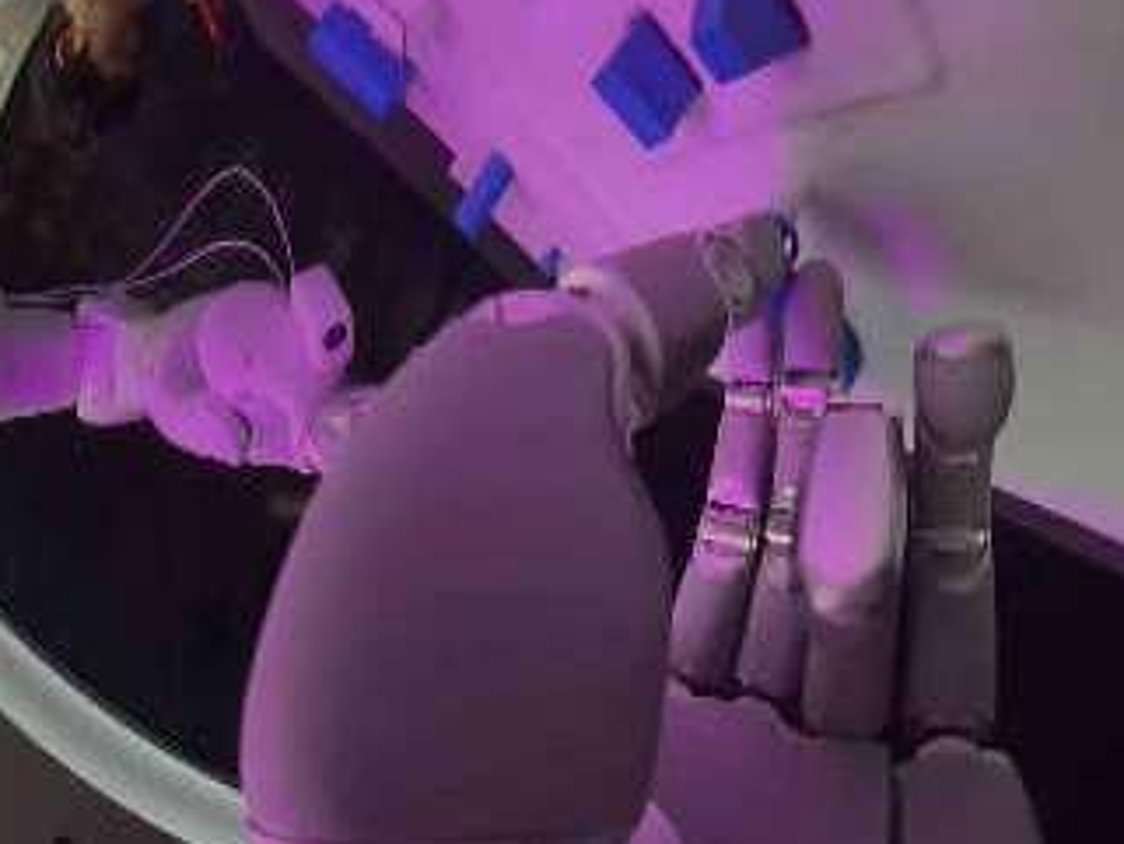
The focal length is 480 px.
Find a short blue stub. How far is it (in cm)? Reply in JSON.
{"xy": [646, 82], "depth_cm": 10.3}
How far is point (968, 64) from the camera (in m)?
0.06
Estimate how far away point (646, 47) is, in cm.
10.1
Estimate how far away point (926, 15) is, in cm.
6.2
